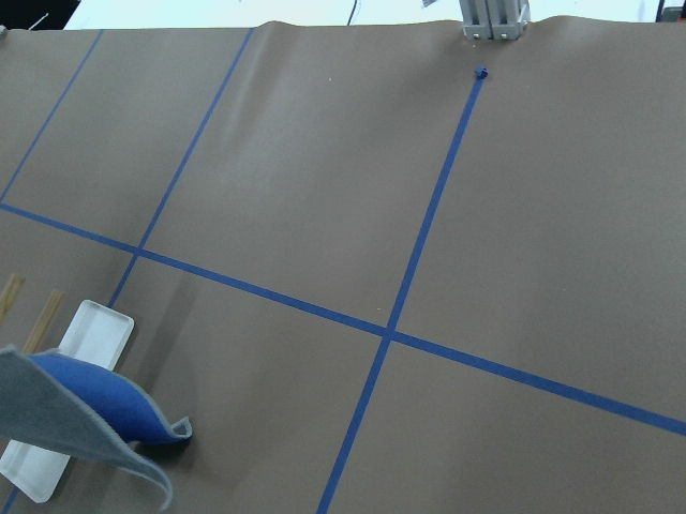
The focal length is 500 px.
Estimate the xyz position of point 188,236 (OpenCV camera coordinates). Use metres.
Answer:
(-0.214, -0.026, 0.679)

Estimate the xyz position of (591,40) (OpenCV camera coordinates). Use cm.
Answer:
(27.0, -23.6, 54.2)

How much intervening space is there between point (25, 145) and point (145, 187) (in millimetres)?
381

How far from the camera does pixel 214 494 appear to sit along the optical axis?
51.9cm

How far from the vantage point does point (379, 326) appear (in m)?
0.52

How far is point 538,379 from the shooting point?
437 millimetres

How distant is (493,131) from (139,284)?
49.8cm

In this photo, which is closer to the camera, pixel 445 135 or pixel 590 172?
pixel 590 172

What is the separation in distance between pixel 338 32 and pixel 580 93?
35.3cm

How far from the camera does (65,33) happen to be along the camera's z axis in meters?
1.05

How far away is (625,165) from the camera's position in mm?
476

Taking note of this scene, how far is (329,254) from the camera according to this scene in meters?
0.57

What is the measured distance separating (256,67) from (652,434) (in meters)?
0.68

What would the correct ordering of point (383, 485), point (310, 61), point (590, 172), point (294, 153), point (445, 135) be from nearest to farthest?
point (383, 485) → point (590, 172) → point (445, 135) → point (294, 153) → point (310, 61)

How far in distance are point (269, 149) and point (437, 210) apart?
0.869 ft

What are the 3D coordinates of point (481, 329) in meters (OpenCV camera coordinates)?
(0.131, 0.070, 0.472)

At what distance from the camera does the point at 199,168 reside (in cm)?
72.1

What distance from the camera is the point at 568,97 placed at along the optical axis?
527 millimetres

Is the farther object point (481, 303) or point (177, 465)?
point (177, 465)

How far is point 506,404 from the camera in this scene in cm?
44.0

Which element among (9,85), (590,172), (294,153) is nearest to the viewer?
(590,172)

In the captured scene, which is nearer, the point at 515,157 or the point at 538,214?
the point at 538,214

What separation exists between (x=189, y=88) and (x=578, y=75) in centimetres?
57.7
